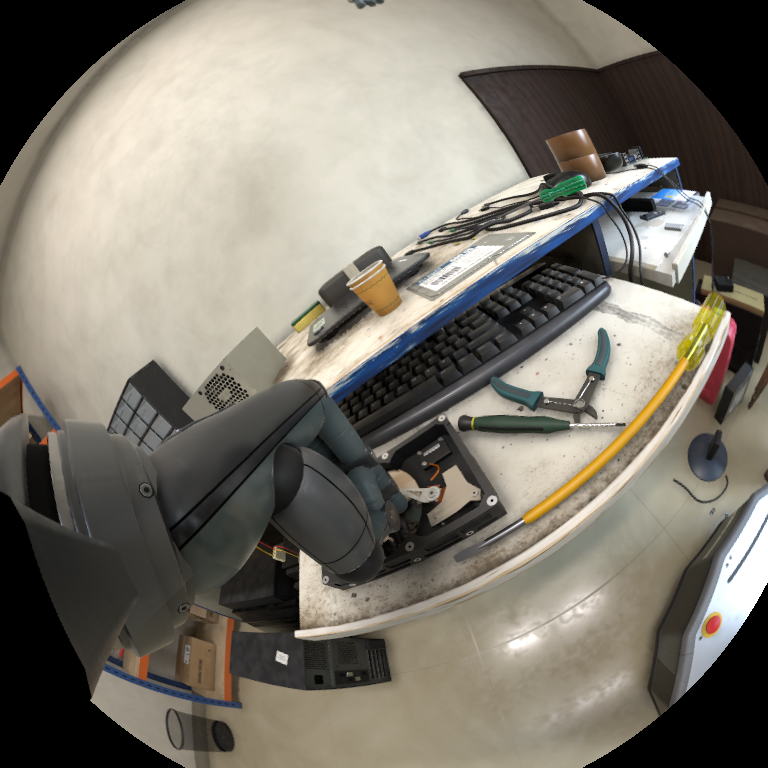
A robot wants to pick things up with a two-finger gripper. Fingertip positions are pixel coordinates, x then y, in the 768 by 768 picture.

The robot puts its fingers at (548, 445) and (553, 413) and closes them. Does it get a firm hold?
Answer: Yes

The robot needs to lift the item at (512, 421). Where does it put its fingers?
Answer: [[512, 444], [521, 413]]

